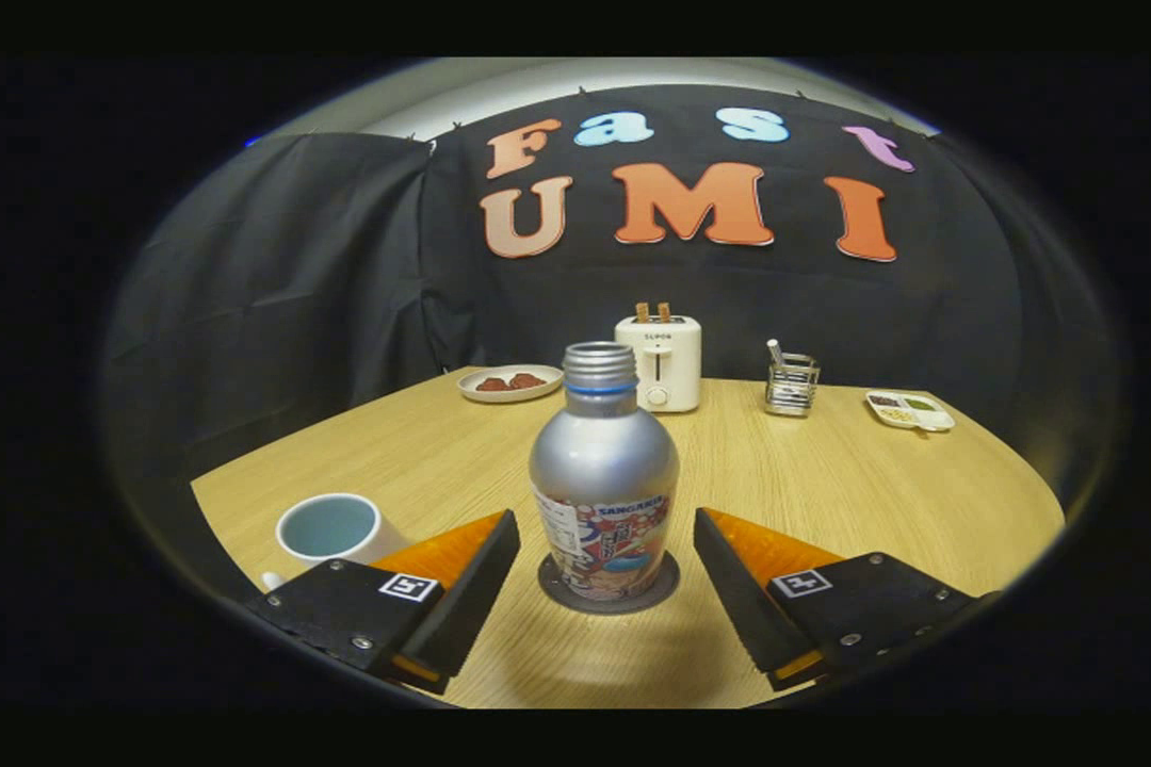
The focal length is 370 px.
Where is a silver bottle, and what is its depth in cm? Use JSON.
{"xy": [603, 479], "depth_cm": 11.6}
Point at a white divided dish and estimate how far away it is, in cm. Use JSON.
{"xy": [909, 409], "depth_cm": 38.8}
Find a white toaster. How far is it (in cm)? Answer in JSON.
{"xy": [658, 363], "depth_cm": 45.9}
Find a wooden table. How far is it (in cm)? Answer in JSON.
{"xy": [841, 489], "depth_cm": 25.2}
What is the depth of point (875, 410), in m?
0.402
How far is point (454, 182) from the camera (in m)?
0.806
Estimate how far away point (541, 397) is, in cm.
58.7
